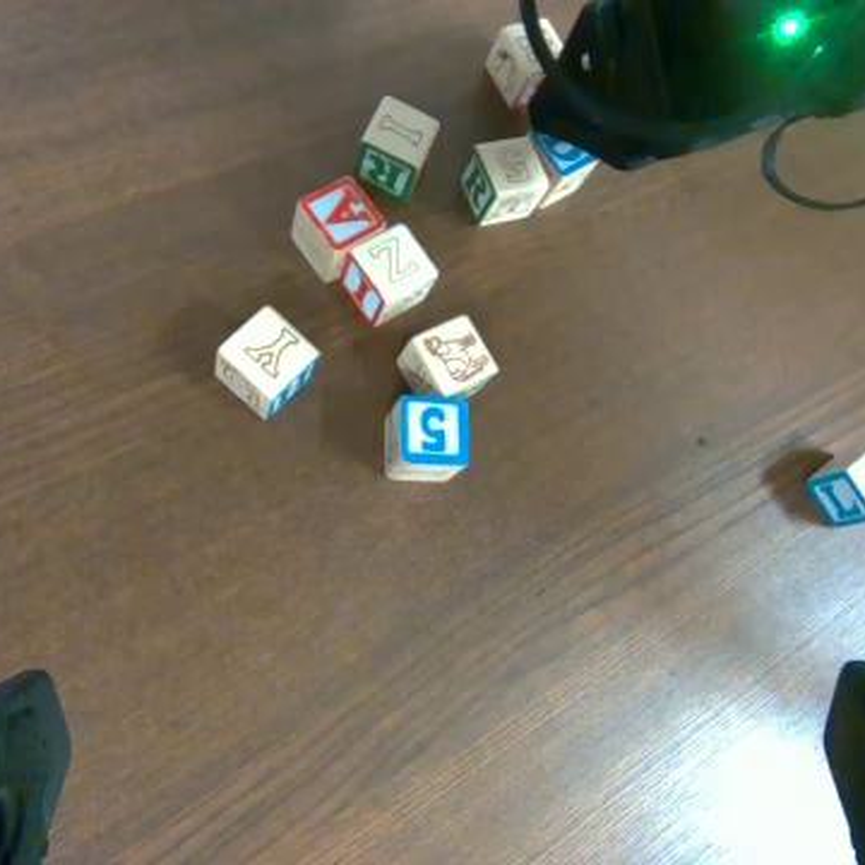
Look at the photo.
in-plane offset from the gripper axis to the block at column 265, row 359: left 7.5cm and down 4.0cm
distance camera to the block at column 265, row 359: 31.8cm
